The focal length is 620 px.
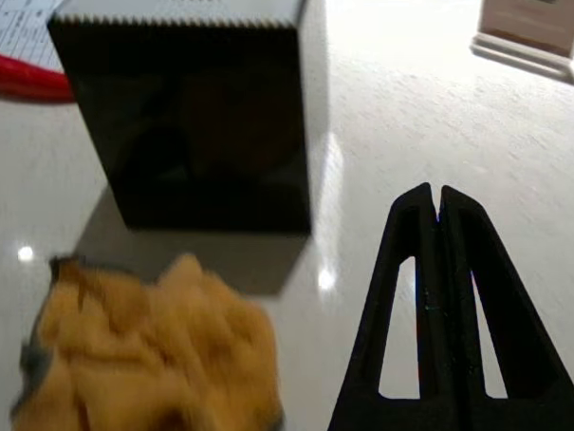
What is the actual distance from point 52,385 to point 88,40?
16.7 centimetres

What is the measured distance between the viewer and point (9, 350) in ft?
1.24

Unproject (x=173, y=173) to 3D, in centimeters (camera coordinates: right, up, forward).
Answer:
(-6.4, 2.4, 38.1)

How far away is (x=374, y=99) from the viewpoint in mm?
547

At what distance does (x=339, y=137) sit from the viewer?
0.51 m

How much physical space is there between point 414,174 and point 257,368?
21.8cm

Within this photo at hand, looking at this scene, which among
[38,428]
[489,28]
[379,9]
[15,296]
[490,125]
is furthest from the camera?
[379,9]

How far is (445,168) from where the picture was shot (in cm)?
46.9

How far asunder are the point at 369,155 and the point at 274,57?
191 mm

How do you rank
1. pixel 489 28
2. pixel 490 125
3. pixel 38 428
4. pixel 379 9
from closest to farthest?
pixel 38 428 → pixel 490 125 → pixel 489 28 → pixel 379 9

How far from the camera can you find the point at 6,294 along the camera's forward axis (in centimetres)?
40.7

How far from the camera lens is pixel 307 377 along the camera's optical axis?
13.58 inches

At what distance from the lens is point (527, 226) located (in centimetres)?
41.5

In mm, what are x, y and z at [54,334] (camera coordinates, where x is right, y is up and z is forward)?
(-120, -63, 347)

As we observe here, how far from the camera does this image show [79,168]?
1.592 ft

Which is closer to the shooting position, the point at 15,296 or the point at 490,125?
the point at 15,296

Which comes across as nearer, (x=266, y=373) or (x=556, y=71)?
(x=266, y=373)

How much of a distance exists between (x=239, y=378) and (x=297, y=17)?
18.0 cm

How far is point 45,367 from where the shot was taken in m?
0.33

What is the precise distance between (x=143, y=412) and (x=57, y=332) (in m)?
0.08

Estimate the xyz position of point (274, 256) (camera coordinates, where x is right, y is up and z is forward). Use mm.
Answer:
(-6, -28, 413)

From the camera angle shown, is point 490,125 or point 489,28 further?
point 489,28

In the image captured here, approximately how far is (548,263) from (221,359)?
0.22m
